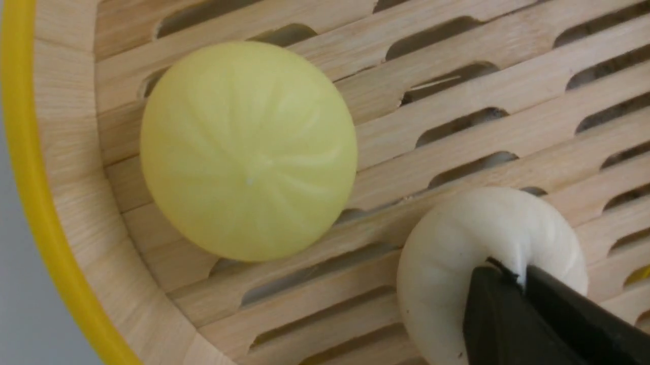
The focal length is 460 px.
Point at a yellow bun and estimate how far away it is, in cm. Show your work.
Position in the image: (248, 149)
Endpoints: (139, 135), (356, 166)
Span in pixels = √((356 − 139)² + (166 − 135)²) = 219 px
True span ≈ 5.1 cm
Distance = focal length × true span / span in pixels = 460 × 5.1 / 219 = 10.7 cm
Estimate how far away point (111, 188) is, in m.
0.13
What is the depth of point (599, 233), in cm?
14.6
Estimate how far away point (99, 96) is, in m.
0.13
